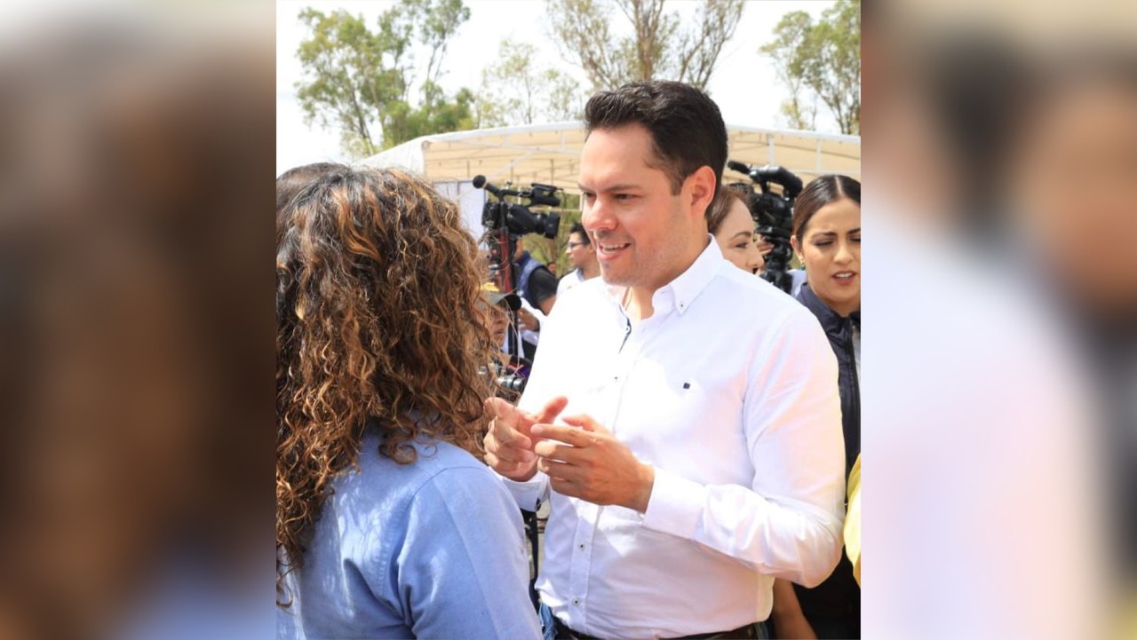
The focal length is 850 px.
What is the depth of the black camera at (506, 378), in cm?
297.9
